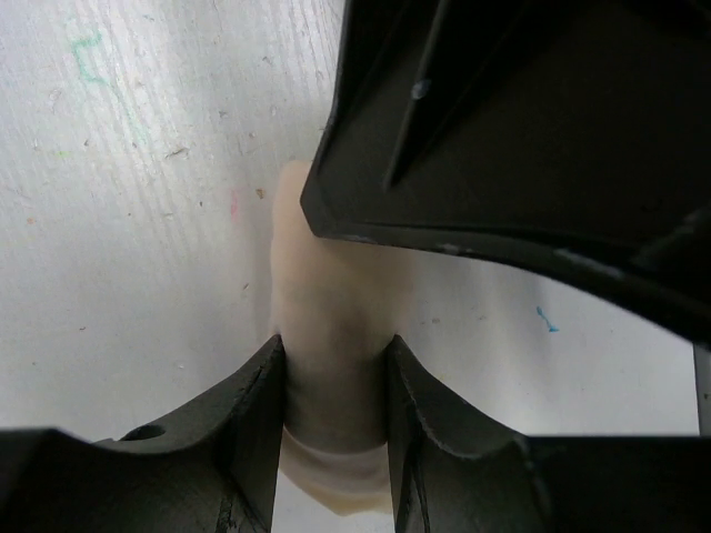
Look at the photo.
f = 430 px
Query: Find the distance between the scuffed white table located at (132, 223) and the camera. Use a full sentence. Not visible? Then just say "skip".
Result: The scuffed white table located at (132, 223) is at a depth of 5.4 in.
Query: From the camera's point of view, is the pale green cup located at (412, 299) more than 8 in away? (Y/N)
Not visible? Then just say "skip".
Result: skip
Query: Is the spot at (21, 116) out past 9 in from the camera? (Y/N)
Result: N.
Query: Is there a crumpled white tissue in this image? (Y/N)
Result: N.
